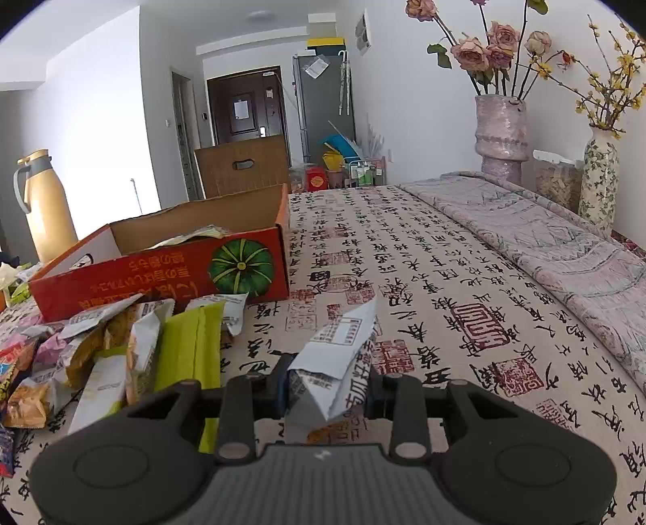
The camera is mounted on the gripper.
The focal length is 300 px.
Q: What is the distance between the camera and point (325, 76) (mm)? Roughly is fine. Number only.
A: 2467
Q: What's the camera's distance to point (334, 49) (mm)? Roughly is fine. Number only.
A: 2371
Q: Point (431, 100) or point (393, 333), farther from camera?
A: point (431, 100)
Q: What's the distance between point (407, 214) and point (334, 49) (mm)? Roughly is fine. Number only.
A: 3045
